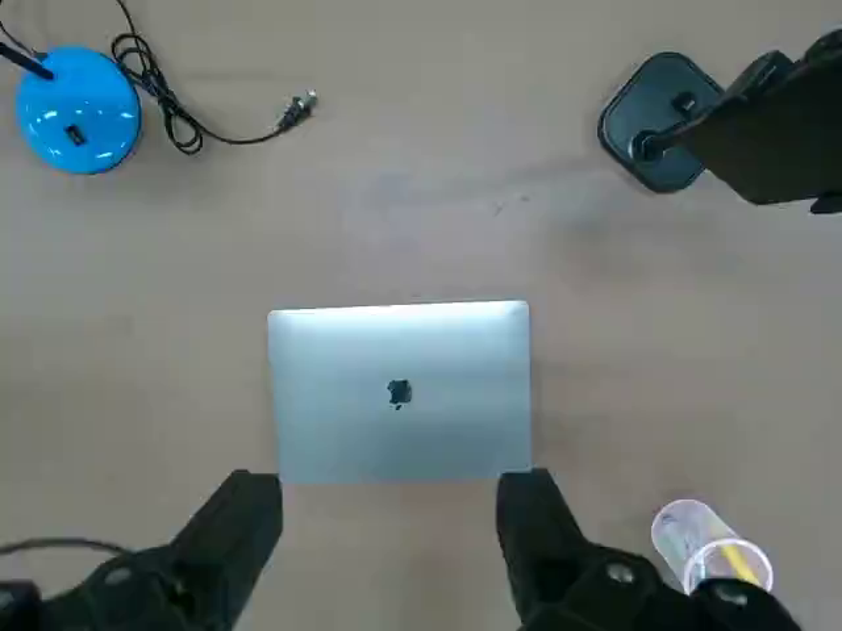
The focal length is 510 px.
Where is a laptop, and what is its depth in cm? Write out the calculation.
Position in the image: (399, 393)
Endpoints: (274, 398), (529, 388)
Apparent span = √((529 - 274)² + (398 - 388)²) = 255 px
Actual span ≈ 30.1 cm
Depth = focal length × actual span / apparent span = 510 × 30.1 / 255 = 60.2 cm
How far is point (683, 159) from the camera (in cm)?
54.9
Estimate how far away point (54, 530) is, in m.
0.643
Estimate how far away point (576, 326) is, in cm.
59.1
